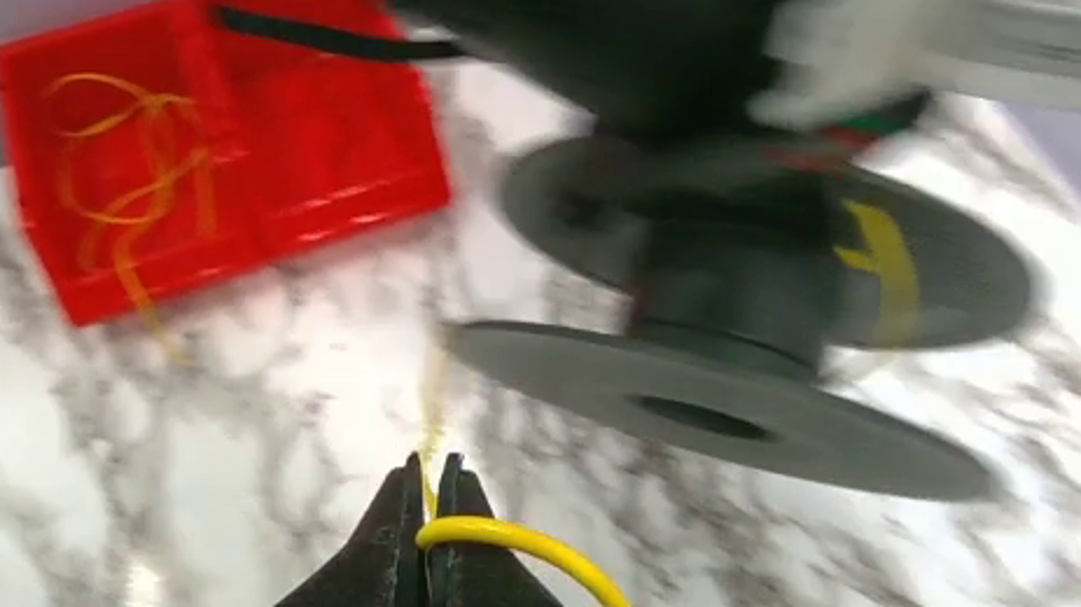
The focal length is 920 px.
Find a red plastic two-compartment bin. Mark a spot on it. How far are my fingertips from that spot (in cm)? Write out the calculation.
Where the fingertips would meet: at (437, 488), depth ~ 14.9 cm
Red plastic two-compartment bin: at (321, 141), depth ~ 61.2 cm
Ahead = object depth - fingertip depth = 61.2 - 14.9 = 46.3 cm
Right of the fingertips ~ -9.7 cm
Down from the fingertips ~ -17.0 cm
Distance = sqrt(ahead**2 + right**2 + down**2) = sqrt(46.3**2 + (-9.7)**2 + (-17.0)**2) = 50.3 cm
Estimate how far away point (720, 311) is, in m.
0.29
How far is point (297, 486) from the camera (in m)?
0.52
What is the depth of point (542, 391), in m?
0.38
